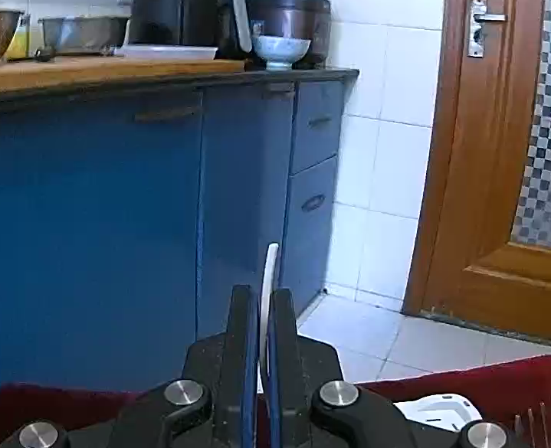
| the dark red cloth seen at 538,374 observed depth | 0.417 meters. |
| closest between the spot at 376,33 and the spot at 111,231 | The spot at 111,231. |
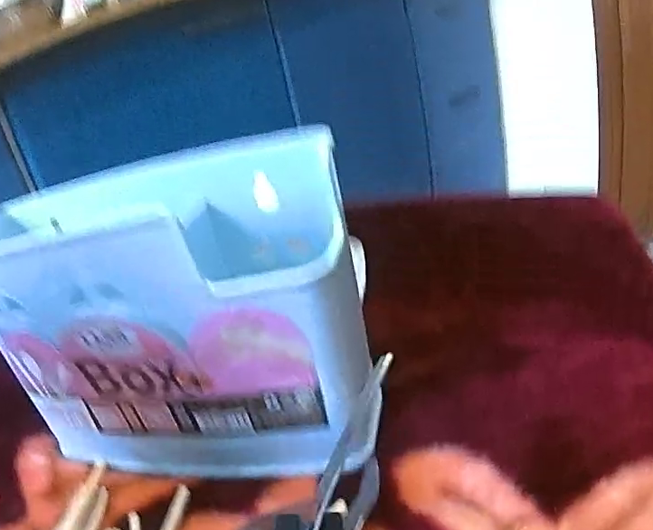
| the spot at 520,377 observed depth | 0.283 meters. |
| closest between the spot at 471,468 and the spot at 8,433 | The spot at 471,468. |
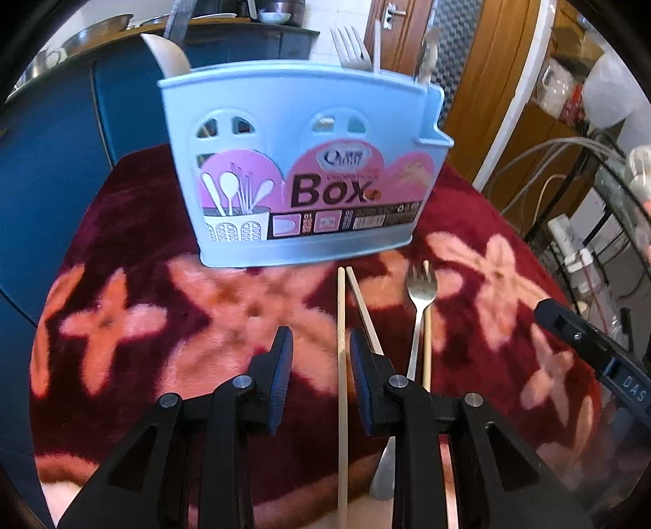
| the red flowered cloth seen at 122,318 observed depth | 0.137 meters. |
| closest between the light blue utensil box seen at 301,162 and the metal fork seen at 421,309 | The light blue utensil box. |
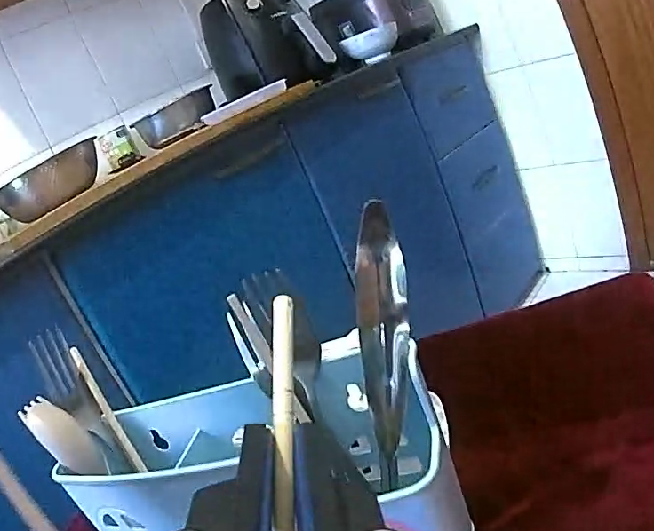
| the spot at 531,312 observed depth | 0.477 meters. |
| closest between the spot at 365,266 and the spot at 34,96 | The spot at 365,266. |
